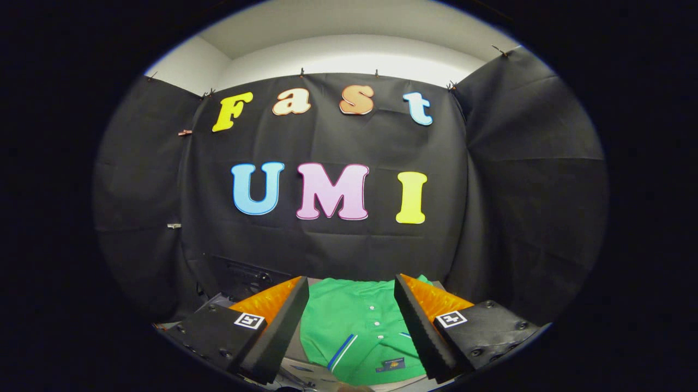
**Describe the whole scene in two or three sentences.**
A fisheye view shows a two-jawed gripper with orange parts and small square markers reaching toward a green garment with buttons. Behind it, black cloth hangs on the walls, with colorful letters spelling "Fast UMI" attached to it. A pale wall and ceiling are visible above the cloth.

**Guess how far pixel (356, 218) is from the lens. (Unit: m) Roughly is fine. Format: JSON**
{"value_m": 0.88}

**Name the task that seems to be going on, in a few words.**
Handling or folding a shirt

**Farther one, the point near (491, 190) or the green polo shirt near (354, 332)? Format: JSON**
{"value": "point near (491, 190)"}

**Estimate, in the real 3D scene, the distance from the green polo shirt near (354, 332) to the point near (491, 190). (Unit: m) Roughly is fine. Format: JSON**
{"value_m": 0.87}

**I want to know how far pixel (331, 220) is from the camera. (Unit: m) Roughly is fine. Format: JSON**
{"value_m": 0.88}

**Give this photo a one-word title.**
Laundry

